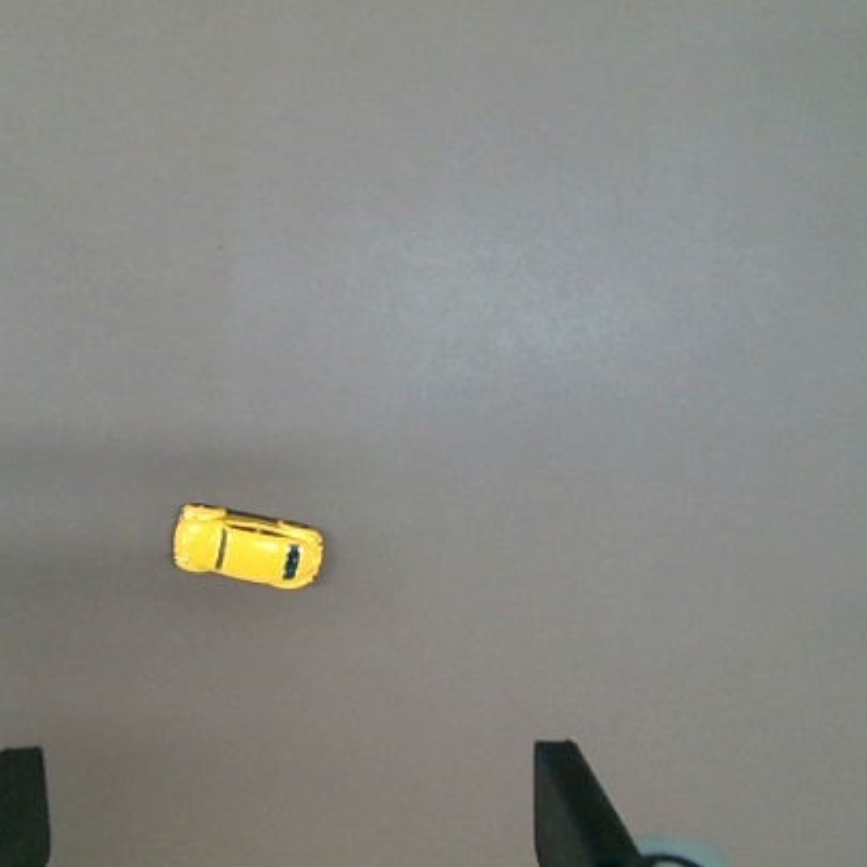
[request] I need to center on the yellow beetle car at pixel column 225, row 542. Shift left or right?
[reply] left
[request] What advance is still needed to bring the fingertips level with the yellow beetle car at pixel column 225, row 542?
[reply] 0.408 metres
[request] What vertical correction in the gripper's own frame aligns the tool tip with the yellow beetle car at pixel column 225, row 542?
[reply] 0.048 metres down
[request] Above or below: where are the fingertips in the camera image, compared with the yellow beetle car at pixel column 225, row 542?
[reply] below
